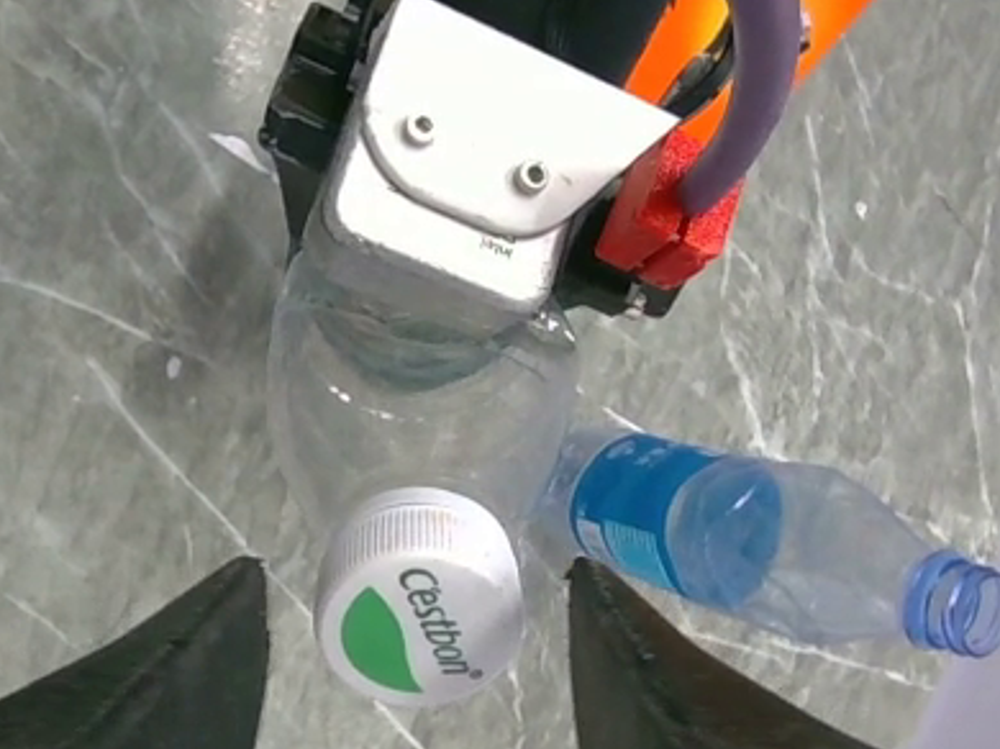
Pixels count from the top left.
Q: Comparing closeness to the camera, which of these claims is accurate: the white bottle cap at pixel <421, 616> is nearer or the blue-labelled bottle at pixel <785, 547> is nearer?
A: the white bottle cap is nearer
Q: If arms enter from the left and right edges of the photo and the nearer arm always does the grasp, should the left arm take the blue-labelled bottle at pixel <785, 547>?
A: no
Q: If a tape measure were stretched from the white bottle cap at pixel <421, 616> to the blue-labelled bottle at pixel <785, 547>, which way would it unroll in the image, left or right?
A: right
